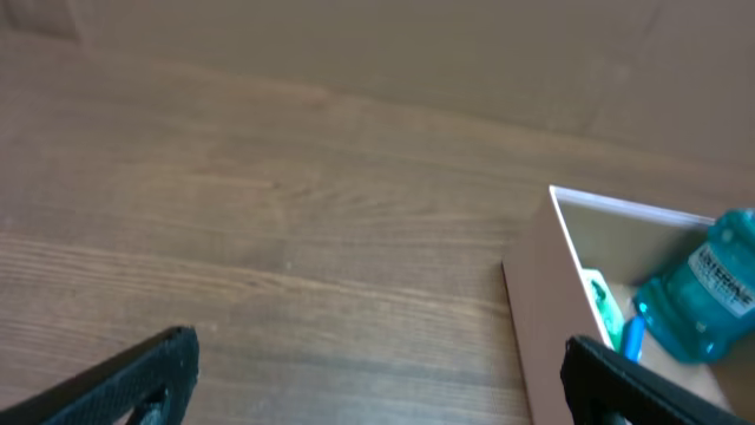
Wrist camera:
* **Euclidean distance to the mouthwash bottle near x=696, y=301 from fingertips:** 0.37 m
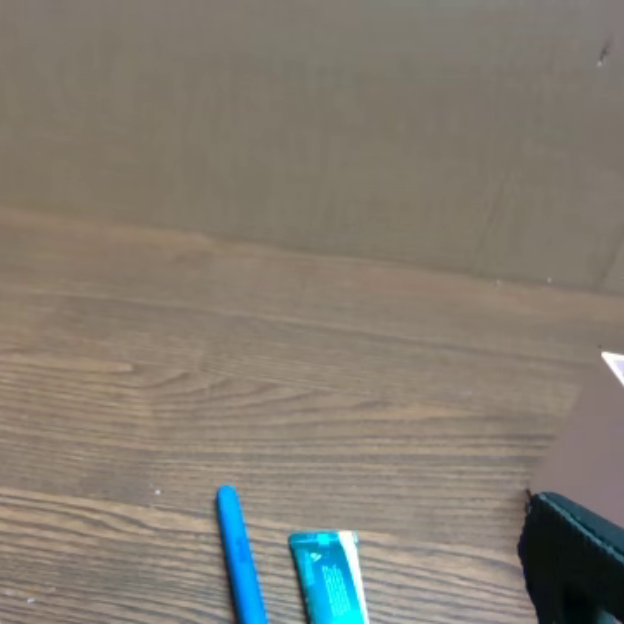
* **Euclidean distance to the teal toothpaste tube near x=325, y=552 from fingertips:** 0.20 m
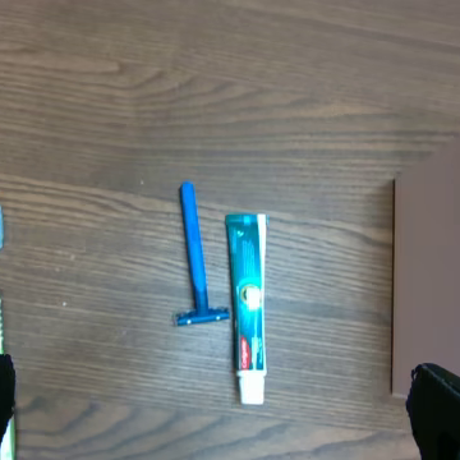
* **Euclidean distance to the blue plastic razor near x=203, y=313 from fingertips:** 0.22 m
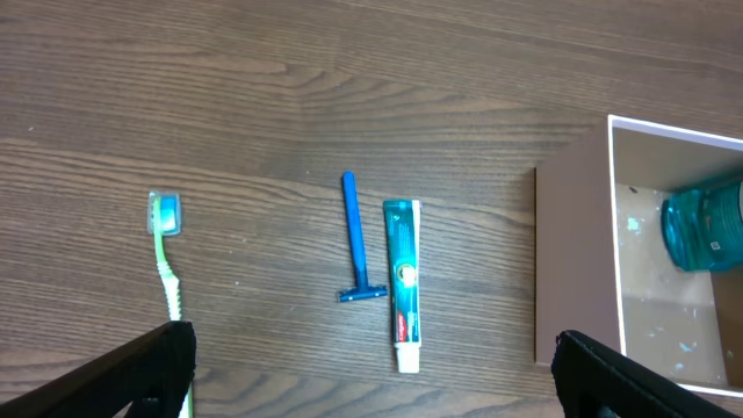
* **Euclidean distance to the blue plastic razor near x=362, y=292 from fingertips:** 0.22 m
